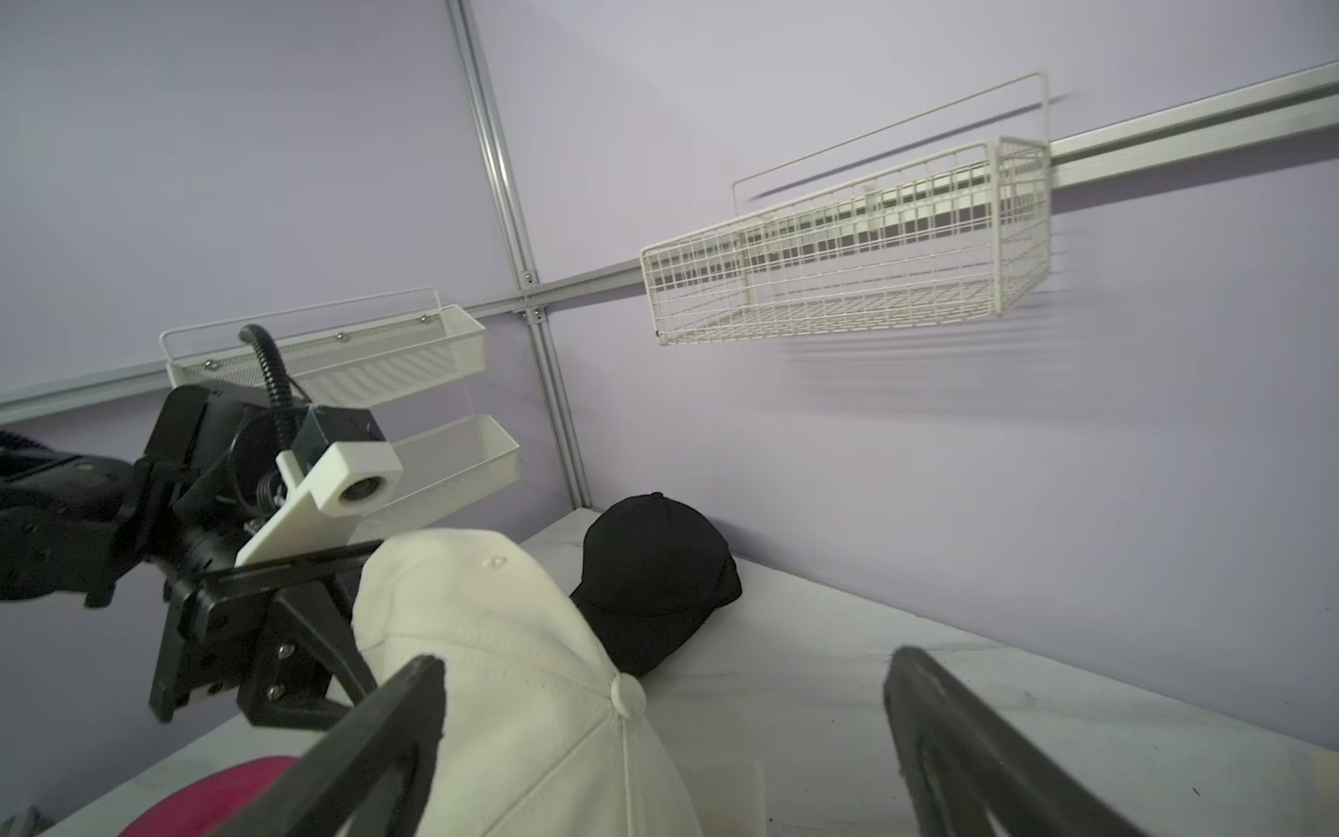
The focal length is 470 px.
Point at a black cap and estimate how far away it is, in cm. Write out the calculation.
Position in the image: (657, 565)
Edges: (599, 517), (694, 631)
Span in pixels = sqrt((694 - 599)^2 + (631 - 517)^2) = 148 px
True span: about 16.9 cm
Depth = focal length * true span / span in pixels = 470 * 16.9 / 148 = 53.7 cm
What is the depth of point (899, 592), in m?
0.52
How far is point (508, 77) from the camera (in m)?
0.73
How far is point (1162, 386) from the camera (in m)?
0.33
